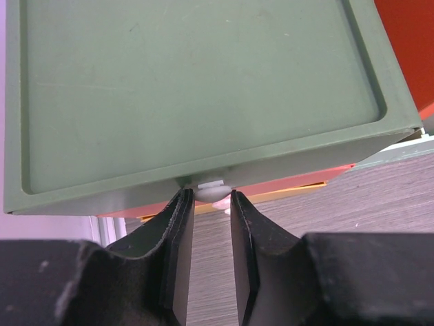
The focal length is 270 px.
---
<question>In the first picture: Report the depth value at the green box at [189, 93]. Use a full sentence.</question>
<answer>Measured from the camera, the green box at [189, 93] is 12.6 cm away.</answer>
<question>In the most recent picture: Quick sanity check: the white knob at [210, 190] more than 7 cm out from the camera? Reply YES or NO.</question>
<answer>YES</answer>
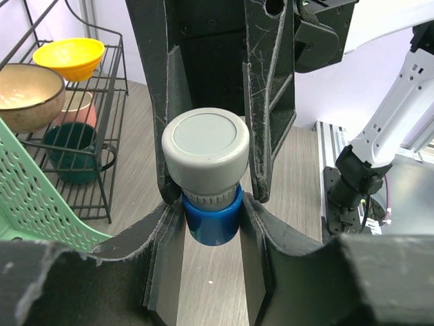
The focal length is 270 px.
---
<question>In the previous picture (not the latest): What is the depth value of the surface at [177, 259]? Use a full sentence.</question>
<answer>Seen from the camera, the surface at [177, 259] lies at a depth of 8.4 cm.</answer>
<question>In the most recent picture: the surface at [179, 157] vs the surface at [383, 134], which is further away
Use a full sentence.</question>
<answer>Of the surface at [179, 157] and the surface at [383, 134], the one farther from the camera is the surface at [383, 134].</answer>
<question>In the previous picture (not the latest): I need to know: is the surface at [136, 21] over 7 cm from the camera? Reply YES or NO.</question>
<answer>YES</answer>
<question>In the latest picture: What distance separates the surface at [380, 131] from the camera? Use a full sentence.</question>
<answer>Measured from the camera, the surface at [380, 131] is 44.2 cm away.</answer>
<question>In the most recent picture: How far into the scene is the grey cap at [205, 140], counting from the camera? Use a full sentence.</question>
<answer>The grey cap at [205, 140] sits 9.6 cm from the camera.</answer>
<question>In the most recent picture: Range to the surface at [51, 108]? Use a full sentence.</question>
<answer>Seen from the camera, the surface at [51, 108] lies at a depth of 38.1 cm.</answer>
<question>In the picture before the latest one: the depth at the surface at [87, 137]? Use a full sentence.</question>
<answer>The surface at [87, 137] is at a depth of 12.9 cm.</answer>
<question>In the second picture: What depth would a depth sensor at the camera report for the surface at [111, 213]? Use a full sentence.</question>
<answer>The camera sees the surface at [111, 213] at a depth of 49.3 cm.</answer>
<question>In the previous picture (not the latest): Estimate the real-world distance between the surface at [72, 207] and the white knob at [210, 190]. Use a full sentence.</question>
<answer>The segment joining the surface at [72, 207] and the white knob at [210, 190] has a length of 7.1 cm.</answer>
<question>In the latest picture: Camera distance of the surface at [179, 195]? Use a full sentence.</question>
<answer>The range from the camera to the surface at [179, 195] is 12.8 cm.</answer>
